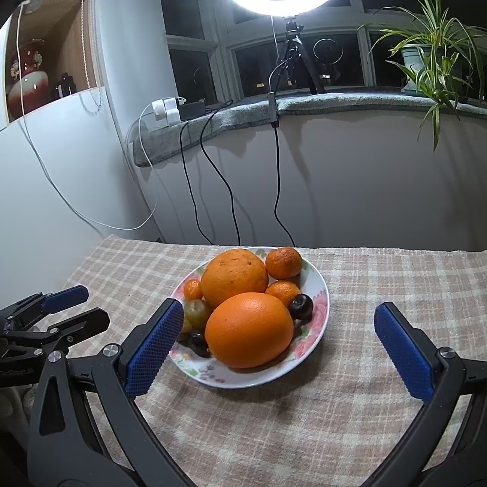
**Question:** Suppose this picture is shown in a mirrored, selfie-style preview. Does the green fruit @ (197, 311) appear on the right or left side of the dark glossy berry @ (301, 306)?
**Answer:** right

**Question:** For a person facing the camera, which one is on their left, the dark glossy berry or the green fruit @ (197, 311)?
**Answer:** the dark glossy berry

